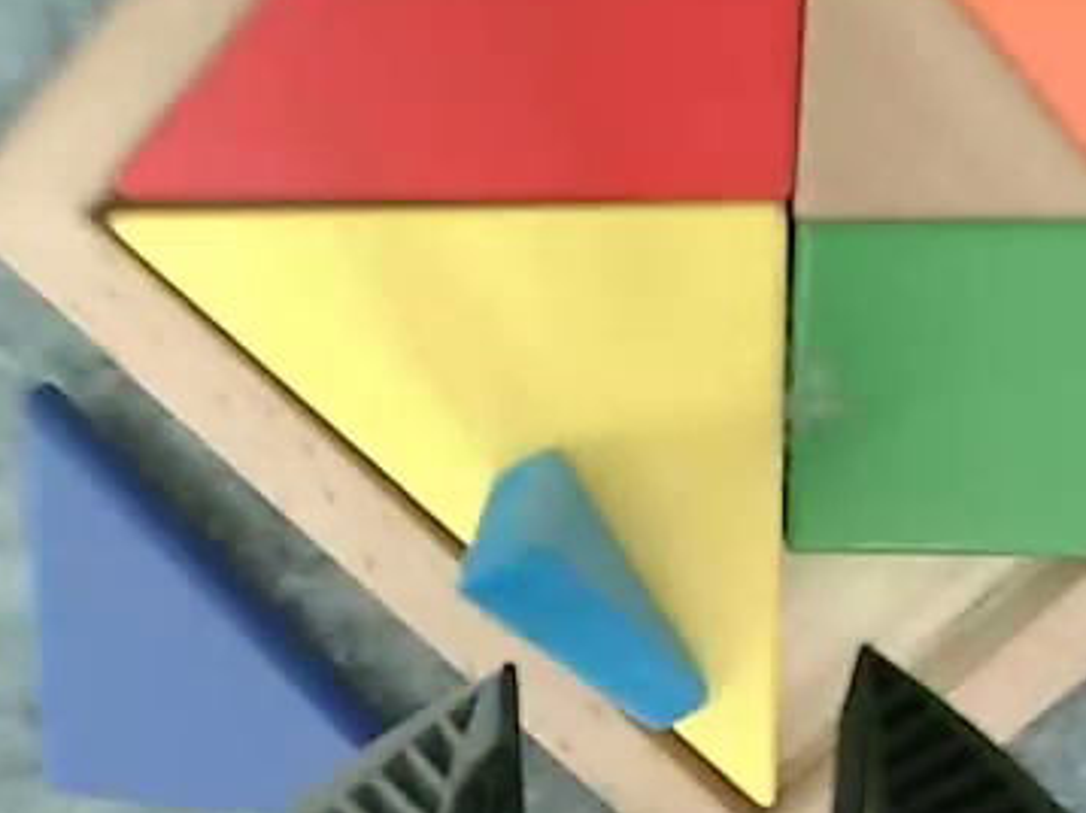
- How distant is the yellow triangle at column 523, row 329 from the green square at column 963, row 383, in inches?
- 1.8 in
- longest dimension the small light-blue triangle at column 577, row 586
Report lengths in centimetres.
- 3.3 cm
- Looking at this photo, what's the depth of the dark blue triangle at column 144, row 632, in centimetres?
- 15.5 cm
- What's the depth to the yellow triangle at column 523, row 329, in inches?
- 5.6 in
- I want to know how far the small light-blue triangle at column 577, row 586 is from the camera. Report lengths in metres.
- 0.136 m
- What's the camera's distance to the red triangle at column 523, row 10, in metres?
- 0.133 m
